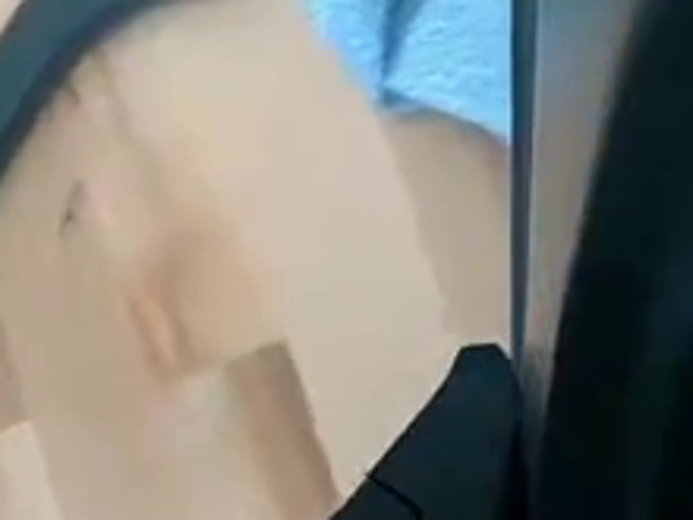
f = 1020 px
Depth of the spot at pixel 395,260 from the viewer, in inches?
Roughly 10.4 in from the viewpoint.
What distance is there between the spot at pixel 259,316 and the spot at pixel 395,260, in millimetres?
Estimated: 42 mm.
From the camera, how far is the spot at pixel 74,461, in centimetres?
The camera is 30.3 cm from the spot at pixel 74,461.
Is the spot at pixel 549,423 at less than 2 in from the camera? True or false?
False.
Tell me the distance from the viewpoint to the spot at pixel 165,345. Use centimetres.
It's roughly 29.2 cm from the lens.
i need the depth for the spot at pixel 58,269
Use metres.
The spot at pixel 58,269 sits about 0.306 m away.
